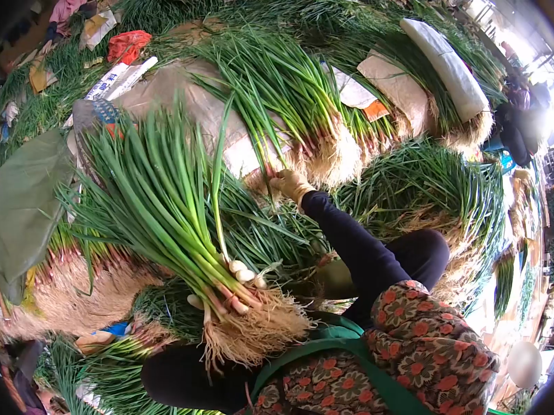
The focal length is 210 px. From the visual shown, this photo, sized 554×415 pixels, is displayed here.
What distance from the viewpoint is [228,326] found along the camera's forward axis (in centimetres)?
26.5

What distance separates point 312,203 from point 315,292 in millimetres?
289

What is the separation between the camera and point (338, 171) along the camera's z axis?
65.3 centimetres

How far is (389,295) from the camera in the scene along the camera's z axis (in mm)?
235

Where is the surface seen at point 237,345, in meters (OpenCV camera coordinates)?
(-0.054, 0.192, 0.246)

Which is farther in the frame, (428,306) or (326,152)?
(326,152)

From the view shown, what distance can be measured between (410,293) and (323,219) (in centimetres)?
23.3

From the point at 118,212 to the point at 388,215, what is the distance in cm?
82.4

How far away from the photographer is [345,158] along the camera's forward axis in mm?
636

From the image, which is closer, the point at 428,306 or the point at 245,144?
the point at 428,306

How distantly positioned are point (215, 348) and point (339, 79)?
3.087ft

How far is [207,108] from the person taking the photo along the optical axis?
0.542m

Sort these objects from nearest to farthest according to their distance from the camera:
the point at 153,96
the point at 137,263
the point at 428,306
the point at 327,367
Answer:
the point at 428,306, the point at 327,367, the point at 137,263, the point at 153,96

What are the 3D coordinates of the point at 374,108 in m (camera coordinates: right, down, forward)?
(0.396, -0.404, 0.732)

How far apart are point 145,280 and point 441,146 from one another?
1.267 m

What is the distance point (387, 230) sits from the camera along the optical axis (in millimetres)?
694

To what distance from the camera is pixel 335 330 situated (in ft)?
1.202

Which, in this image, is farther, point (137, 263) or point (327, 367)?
point (137, 263)

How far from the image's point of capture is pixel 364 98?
73.7cm

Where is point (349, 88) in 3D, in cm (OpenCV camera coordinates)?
(29.5, -48.6, 73.1)

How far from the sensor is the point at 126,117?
46.2 centimetres

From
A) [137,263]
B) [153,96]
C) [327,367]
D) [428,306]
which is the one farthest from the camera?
[153,96]

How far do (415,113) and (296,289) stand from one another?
33.79 inches
